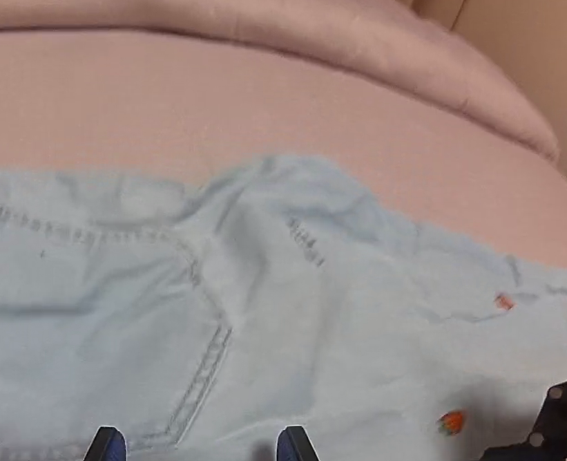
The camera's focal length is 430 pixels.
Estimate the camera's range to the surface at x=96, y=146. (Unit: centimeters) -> The z-distance from the camera to the surface at x=96, y=146 is 25.8 centimeters.
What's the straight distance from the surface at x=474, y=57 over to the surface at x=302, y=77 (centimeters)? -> The straight-line distance between the surface at x=474, y=57 and the surface at x=302, y=77 is 57.1 centimeters.
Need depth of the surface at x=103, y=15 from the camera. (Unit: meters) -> The surface at x=103, y=15 is at a depth of 0.426 meters.
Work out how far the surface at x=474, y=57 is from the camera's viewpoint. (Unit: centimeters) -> In camera coordinates, the surface at x=474, y=57 has a depth of 83.1 centimeters.
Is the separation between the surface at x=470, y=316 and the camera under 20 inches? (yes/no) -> Yes.
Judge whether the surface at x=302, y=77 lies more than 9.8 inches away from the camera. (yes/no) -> Yes.
